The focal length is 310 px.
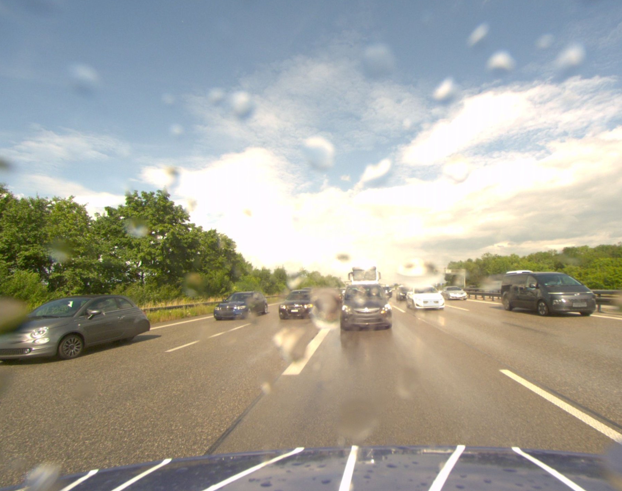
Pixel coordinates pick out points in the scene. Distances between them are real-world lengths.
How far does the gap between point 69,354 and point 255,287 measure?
31.6 m

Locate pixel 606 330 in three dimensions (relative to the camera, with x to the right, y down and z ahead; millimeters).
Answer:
(9116, 2556, 8175)

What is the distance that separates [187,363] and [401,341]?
5.59m

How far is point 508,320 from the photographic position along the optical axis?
458 inches

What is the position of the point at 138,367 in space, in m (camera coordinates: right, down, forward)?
(-3.72, 2.72, 7.18)

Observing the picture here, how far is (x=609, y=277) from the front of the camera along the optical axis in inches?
2111

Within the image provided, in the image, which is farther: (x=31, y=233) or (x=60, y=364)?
(x=31, y=233)

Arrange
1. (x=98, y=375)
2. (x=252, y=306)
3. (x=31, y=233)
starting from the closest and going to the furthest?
(x=98, y=375)
(x=252, y=306)
(x=31, y=233)

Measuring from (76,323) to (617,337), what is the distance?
14.0 metres

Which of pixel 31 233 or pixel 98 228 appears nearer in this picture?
pixel 31 233

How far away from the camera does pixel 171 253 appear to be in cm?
2731

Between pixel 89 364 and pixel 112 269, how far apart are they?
17.2 m

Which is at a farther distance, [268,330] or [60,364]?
[268,330]

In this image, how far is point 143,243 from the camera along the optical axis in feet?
74.3

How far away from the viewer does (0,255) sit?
18914 mm

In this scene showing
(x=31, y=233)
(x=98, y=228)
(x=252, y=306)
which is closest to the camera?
(x=252, y=306)

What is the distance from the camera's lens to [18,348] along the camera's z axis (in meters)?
7.54

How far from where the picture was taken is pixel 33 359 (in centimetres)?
740

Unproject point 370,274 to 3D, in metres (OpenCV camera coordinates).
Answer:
(6.03, 2.86, 29.96)

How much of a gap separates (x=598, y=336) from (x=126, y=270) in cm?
2719

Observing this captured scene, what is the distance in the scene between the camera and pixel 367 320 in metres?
10.3

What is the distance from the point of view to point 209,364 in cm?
711

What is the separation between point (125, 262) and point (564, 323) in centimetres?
2644
